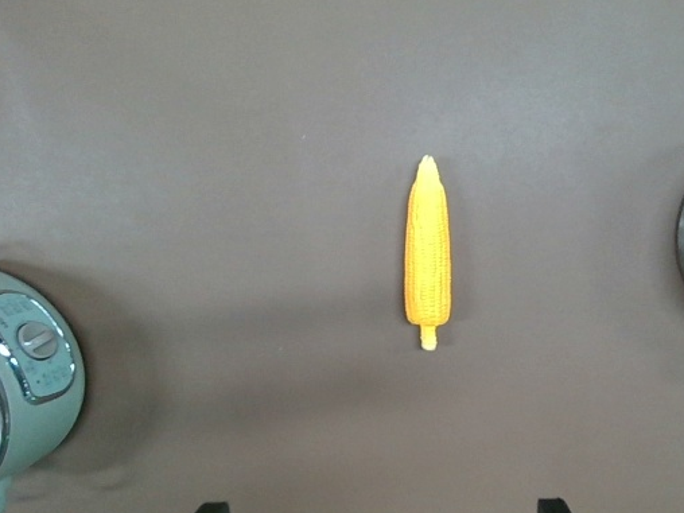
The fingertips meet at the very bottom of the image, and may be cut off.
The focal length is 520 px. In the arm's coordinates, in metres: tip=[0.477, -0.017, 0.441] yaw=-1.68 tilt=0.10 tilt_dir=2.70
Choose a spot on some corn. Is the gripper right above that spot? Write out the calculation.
Corn: pixel (427, 230)
Where the gripper would land: (418, 295)
Error right in the picture ≈ 0.011 m
Error up in the picture ≈ 0.067 m
Picture right, in the arm's axes = (cos(yaw), sin(yaw)) = (cos(-1.68), sin(-1.68)) = (-0.109, -0.994)
Picture up, in the arm's axes = (-sin(yaw), cos(yaw)) = (0.994, -0.109)
Move = error right × picture right + error up × picture up = 0.011 × (-0.109, -0.994) + 0.067 × (0.994, -0.109) = (0.065, -0.018) m
Target = tip + move = (0.477, -0.017) + (0.065, -0.018) = (0.542, -0.035) m
Distance to move = √(0.065² + (-0.018)²) = 0.067 m
Lined up (within 0.02 m)? 0.067 ≥ 0.02, so no
